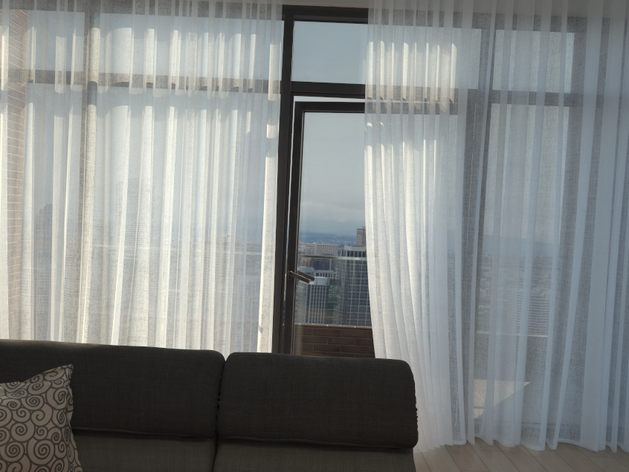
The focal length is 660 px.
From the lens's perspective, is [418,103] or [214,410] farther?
[418,103]

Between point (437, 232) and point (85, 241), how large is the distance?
6.67 ft

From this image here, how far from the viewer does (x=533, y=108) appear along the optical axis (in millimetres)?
3733

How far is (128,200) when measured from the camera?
370cm

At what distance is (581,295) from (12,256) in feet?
10.8

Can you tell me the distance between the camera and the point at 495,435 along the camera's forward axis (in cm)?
384

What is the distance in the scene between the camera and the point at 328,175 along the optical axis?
417cm

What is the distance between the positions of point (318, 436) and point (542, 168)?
94.3 inches

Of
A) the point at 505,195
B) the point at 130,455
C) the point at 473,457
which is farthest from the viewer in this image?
the point at 505,195

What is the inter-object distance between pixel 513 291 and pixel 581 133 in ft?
3.12

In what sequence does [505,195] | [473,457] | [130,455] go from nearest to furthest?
[130,455] → [473,457] → [505,195]

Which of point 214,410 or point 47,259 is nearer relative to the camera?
point 214,410

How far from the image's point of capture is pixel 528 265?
3759 millimetres

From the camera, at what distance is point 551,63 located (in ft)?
12.5

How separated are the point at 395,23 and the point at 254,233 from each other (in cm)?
140

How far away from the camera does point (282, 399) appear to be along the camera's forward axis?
2.11 m

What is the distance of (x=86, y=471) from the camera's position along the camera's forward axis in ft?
6.58

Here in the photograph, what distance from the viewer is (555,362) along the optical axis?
12.6ft

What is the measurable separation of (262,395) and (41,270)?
221 centimetres

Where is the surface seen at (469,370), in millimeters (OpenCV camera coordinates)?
(870, 757, 3725)

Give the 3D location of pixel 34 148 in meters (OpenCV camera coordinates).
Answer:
(-1.58, -0.49, 3.67)

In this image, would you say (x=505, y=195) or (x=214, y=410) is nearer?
(x=214, y=410)

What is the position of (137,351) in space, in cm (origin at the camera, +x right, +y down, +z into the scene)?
(-61, 40, 225)
